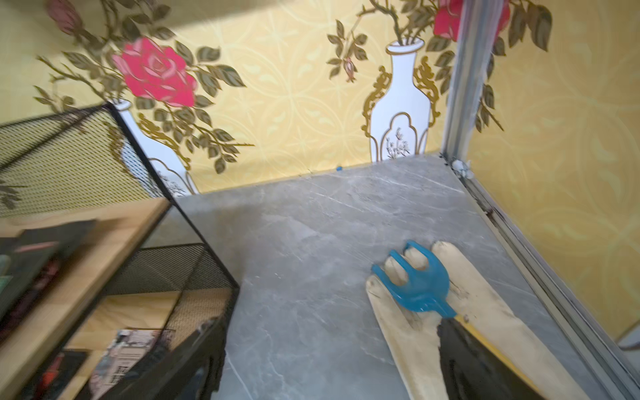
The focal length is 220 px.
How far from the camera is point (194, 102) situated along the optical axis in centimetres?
43.5

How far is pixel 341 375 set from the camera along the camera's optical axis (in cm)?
23.3

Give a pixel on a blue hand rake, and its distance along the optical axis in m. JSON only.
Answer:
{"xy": [419, 284], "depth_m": 0.262}

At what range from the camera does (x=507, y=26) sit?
1.090ft

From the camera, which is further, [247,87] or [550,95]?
[247,87]

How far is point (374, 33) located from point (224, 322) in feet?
1.551

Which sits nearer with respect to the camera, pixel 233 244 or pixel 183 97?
pixel 233 244

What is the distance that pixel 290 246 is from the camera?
1.217ft

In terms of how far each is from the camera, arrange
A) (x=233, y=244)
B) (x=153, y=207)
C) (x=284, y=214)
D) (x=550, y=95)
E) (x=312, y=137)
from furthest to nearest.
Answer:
(x=312, y=137)
(x=284, y=214)
(x=233, y=244)
(x=550, y=95)
(x=153, y=207)

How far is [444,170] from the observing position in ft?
1.445

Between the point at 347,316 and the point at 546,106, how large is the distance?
360mm

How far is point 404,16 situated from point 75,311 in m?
0.510

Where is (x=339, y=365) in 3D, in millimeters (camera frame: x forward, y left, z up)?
(240, -13, -163)

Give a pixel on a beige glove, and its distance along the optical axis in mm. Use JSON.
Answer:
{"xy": [485, 311], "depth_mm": 244}

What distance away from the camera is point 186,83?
0.415m

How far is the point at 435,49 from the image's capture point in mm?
405

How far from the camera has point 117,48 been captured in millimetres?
378

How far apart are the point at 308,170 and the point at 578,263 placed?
1.518 feet

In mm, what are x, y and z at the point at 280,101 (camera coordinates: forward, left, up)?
(441, 91, 184)
